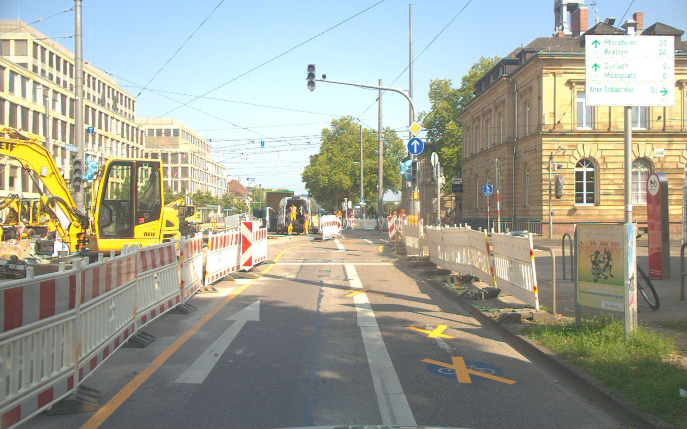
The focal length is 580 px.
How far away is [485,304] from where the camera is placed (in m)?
8.85

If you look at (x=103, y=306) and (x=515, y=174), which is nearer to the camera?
(x=103, y=306)

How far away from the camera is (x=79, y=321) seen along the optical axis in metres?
4.43

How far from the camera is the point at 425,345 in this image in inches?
262

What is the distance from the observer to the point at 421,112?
79.5 metres

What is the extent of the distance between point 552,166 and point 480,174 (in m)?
12.8

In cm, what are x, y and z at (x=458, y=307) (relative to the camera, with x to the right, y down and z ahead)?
(174, 147, 923)

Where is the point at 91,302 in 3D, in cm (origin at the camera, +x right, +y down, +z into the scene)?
(-205, 69, 460)

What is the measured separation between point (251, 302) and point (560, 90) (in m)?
29.4

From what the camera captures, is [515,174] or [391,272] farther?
[515,174]

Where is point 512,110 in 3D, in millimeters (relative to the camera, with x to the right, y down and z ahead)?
(11267, -6647, 39913)

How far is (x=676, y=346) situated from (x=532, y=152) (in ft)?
104

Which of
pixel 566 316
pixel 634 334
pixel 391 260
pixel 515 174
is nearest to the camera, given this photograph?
pixel 634 334

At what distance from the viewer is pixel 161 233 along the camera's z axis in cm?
1239

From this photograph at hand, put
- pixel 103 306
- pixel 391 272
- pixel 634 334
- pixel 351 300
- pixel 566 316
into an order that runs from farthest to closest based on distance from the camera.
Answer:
pixel 391 272 → pixel 351 300 → pixel 566 316 → pixel 634 334 → pixel 103 306

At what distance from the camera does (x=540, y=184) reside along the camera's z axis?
34908 mm

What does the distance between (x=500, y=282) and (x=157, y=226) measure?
7.19 metres

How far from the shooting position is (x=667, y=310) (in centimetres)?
795

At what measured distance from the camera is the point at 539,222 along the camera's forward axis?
3476cm

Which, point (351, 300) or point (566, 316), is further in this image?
point (351, 300)

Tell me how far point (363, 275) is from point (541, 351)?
7816mm

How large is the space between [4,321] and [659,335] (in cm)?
581

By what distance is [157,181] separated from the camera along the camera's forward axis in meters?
13.2
